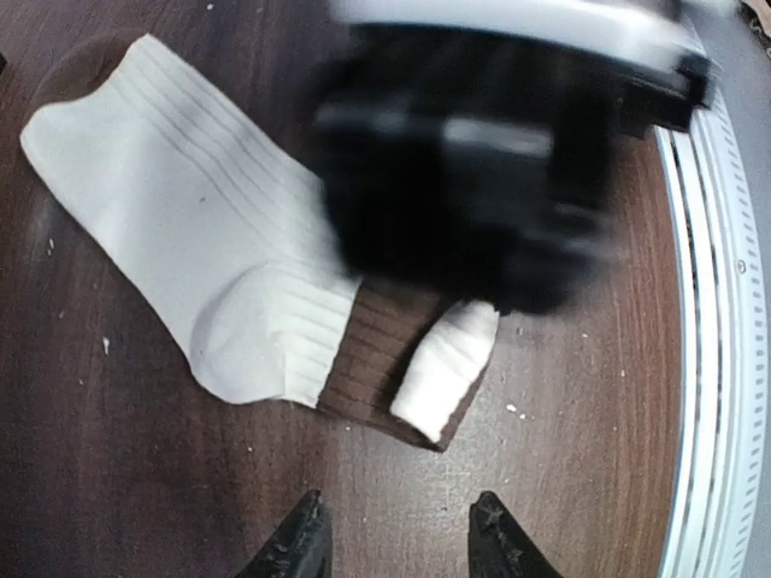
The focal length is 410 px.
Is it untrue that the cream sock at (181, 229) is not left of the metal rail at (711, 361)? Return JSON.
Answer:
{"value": "yes"}
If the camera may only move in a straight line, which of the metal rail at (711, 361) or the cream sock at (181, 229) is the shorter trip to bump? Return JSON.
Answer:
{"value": "the cream sock"}
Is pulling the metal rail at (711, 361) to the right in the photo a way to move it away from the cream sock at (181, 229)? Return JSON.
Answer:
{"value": "yes"}
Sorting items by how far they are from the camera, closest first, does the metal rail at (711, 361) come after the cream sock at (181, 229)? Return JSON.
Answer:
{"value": "yes"}
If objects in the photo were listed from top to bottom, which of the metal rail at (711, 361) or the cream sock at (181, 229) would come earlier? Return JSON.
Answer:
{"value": "the cream sock"}
